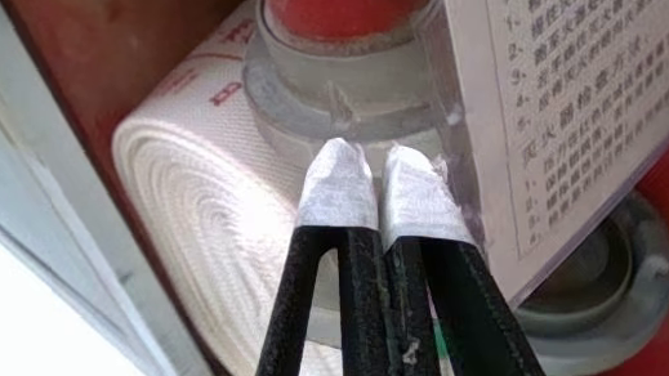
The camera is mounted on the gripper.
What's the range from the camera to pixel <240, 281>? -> 418 mm
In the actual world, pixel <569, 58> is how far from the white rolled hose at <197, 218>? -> 269 mm
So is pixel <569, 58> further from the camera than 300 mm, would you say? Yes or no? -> No
